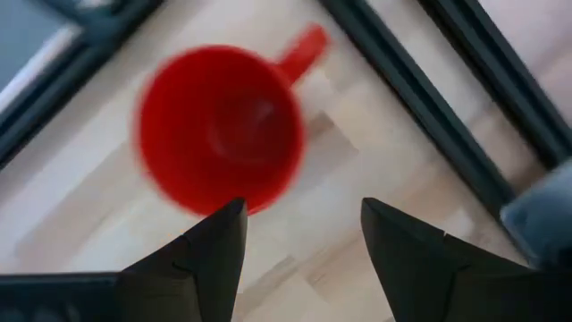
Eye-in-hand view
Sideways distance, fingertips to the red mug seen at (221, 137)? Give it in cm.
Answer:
left: 5.9 centimeters
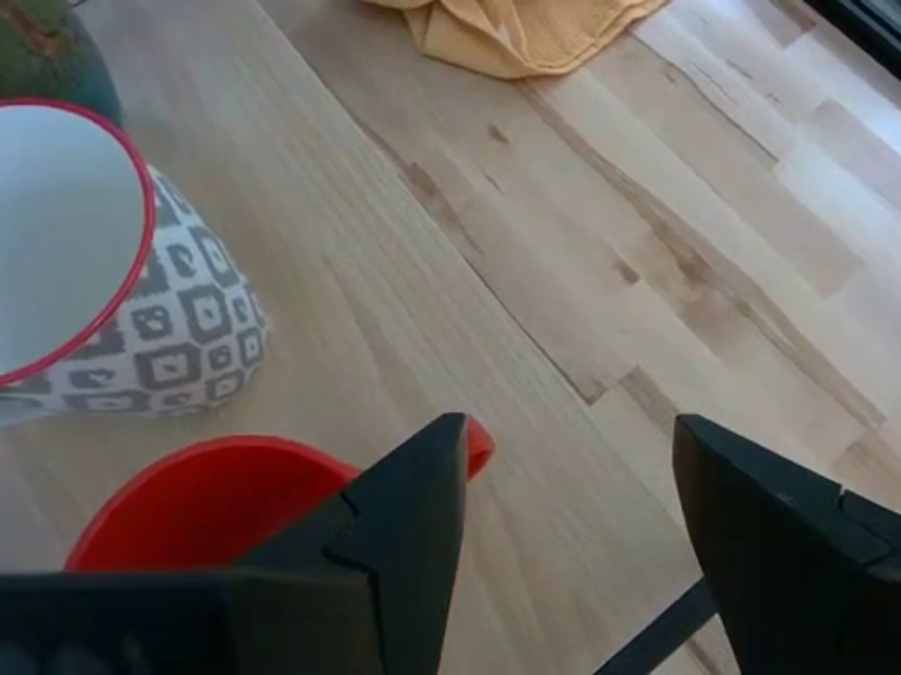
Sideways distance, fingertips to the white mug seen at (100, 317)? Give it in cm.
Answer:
left: 12.0 centimeters
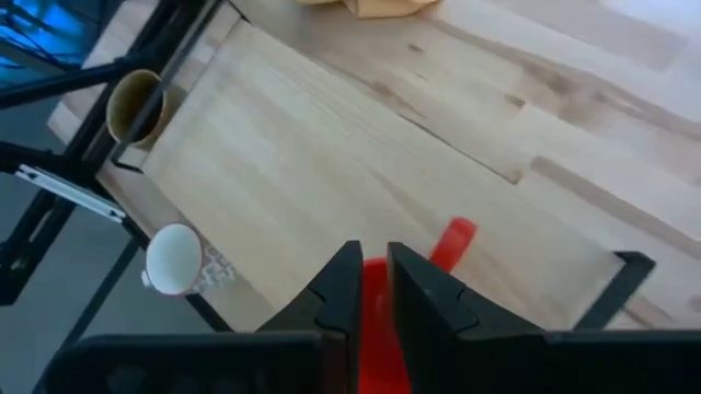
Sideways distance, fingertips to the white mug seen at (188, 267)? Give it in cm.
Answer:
left: 19.0 centimeters
